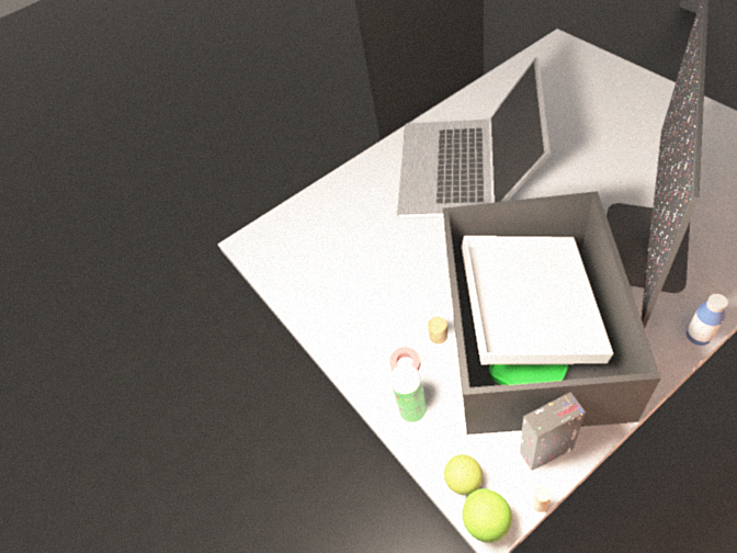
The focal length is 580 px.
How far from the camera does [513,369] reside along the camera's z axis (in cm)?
109.8

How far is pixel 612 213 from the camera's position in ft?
4.185

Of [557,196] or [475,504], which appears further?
[557,196]

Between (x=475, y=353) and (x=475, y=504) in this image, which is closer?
(x=475, y=504)

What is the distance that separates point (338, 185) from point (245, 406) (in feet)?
3.029

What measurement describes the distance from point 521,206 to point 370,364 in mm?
430

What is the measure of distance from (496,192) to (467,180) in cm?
9.1

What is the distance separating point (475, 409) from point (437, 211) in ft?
1.803

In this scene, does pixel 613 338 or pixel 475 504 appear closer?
pixel 475 504

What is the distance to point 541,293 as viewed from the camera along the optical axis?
1.092 m

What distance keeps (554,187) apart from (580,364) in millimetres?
470

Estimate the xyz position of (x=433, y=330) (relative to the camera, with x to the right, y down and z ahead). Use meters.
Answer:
(0.127, 0.105, 1.128)

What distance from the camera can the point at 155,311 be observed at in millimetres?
2326

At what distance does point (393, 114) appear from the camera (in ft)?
8.346

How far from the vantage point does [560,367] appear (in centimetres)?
108.5

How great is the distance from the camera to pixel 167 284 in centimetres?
239.8

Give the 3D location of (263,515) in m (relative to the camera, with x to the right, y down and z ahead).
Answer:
(-0.315, 0.722, 1.781)

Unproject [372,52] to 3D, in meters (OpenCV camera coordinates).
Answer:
(0.017, -0.872, 2.270)

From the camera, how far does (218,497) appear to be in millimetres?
1837

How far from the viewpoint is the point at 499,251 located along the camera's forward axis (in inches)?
45.60

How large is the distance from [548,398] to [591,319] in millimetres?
213
